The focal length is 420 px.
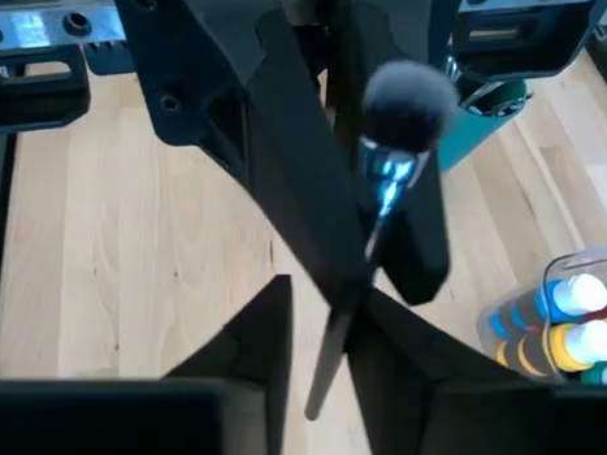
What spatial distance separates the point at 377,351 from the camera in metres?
0.079

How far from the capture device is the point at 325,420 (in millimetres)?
344

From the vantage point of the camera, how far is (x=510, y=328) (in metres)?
0.378

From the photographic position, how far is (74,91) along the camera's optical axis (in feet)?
0.395

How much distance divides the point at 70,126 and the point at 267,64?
1.376ft

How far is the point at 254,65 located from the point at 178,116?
0.045 metres

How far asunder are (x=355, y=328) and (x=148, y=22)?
7.9cm

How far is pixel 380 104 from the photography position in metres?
0.061

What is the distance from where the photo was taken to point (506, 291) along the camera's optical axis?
1.383 ft

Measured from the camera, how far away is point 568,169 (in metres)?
0.502

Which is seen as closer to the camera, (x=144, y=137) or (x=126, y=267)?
(x=126, y=267)

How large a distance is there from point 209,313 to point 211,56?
308mm

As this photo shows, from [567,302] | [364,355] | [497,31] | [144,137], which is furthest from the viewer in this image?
[144,137]

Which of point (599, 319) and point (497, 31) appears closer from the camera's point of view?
point (497, 31)

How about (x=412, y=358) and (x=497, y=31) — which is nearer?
(x=412, y=358)

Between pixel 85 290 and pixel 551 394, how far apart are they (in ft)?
1.243

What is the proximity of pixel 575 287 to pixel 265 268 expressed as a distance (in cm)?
24.3

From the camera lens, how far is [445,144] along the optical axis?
0.388 meters

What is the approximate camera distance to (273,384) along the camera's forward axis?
66mm

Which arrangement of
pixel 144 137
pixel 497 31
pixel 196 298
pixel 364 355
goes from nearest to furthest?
1. pixel 364 355
2. pixel 497 31
3. pixel 196 298
4. pixel 144 137

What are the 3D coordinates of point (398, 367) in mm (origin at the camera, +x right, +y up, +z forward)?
(15, -23, 70)

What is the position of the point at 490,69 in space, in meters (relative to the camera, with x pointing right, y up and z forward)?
(0.060, 0.051, 0.137)

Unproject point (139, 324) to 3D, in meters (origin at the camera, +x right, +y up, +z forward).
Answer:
(-0.138, -0.081, 0.348)
